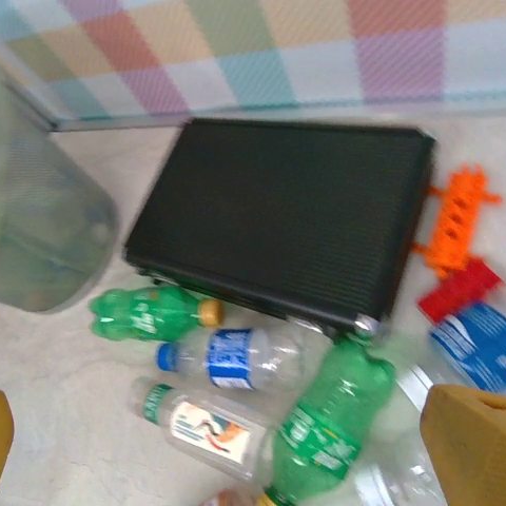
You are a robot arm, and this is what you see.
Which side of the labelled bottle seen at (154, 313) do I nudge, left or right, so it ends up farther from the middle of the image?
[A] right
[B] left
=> [A] right
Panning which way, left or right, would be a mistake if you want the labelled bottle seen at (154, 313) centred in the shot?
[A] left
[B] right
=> [B] right
